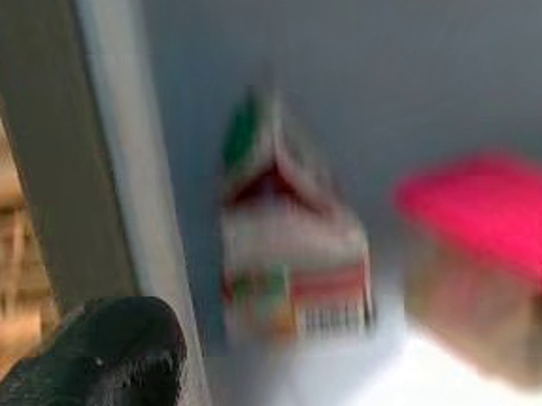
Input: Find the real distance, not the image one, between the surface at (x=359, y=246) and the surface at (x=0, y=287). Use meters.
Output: It comes to 0.236m.
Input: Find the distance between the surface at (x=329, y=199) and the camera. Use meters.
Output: I'd estimate 0.322m.
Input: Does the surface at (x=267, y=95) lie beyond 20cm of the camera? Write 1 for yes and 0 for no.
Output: 1
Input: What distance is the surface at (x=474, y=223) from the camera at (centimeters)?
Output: About 31.2cm from the camera.
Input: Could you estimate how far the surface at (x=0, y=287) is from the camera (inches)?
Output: Around 18.2in.
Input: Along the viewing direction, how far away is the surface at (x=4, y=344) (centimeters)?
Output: 40.5cm.
